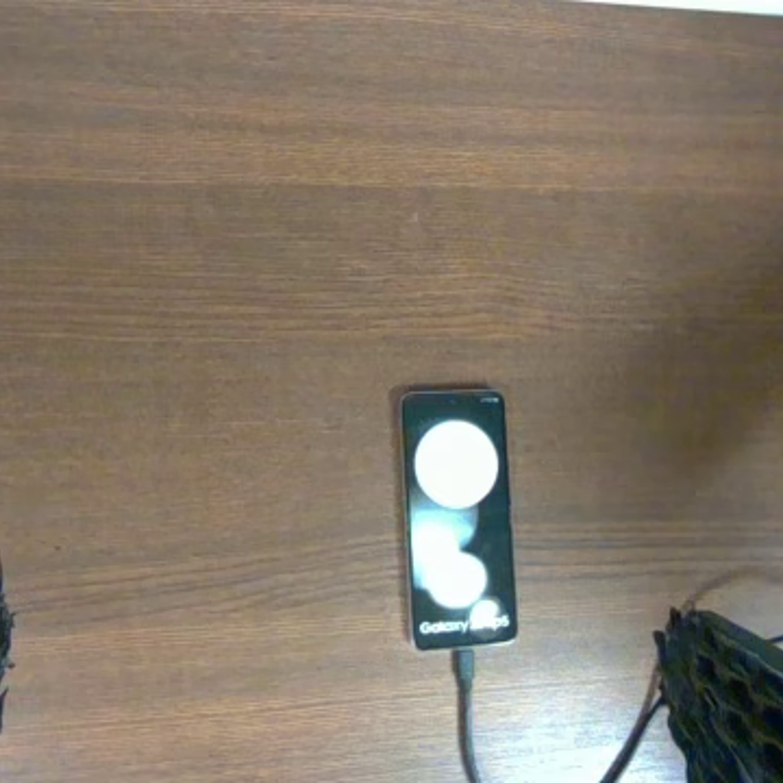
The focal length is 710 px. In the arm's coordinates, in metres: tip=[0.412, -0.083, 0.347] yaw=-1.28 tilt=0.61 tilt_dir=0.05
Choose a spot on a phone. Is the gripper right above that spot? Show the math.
Phone: at (457, 490)
Going straight down, the gripper lands at: (251, 521)
Error right in the image ≈ 0.133 m
Error up in the image ≈ 0.022 m
Image right, in the arm's axes = (cos(yaw), sin(yaw)) = (cos(-1.28), sin(-1.28)) = (0.287, -0.958)
Image up, in the arm's axes = (-sin(yaw), cos(yaw)) = (0.958, 0.287)
Move = error right * image right + error up * image up = 0.133 * (0.287, -0.958) + 0.022 * (0.958, 0.287) = (0.059, -0.121) m
New position = tip + move = (0.412, -0.083) + (0.059, -0.121) = (0.471, -0.204) m
Length of the move = sqrt(0.059^2 + (-0.121)^2) = 0.135 m
Lined up (within 0.02 m)? 0.135 >= 0.02, so no
